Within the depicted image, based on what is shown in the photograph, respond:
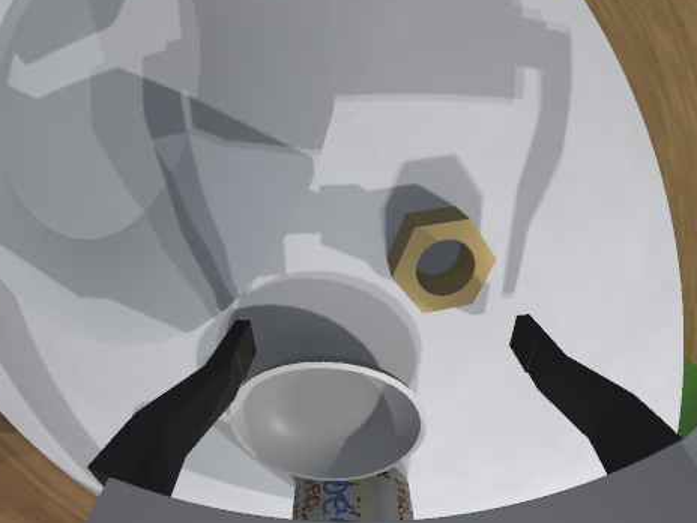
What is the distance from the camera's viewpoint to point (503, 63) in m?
0.096

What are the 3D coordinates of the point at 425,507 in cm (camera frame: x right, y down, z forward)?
(5.8, 19.4, 21.1)

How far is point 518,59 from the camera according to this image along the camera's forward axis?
95mm

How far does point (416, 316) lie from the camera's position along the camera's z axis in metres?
0.136

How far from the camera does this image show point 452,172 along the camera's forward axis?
11.2 centimetres

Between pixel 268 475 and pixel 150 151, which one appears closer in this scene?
pixel 150 151

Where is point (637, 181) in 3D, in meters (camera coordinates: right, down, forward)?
(0.133, -0.035, 0.111)

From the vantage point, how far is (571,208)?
0.385 ft

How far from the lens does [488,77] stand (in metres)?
0.098

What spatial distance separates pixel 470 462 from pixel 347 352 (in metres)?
0.129

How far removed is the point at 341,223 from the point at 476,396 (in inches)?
4.52

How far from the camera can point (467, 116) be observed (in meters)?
0.104

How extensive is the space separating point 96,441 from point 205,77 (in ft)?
0.890

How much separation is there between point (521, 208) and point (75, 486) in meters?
0.618

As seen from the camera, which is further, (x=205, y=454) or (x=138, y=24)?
(x=205, y=454)

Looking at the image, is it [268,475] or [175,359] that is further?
[268,475]

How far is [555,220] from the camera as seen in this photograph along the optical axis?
0.119m
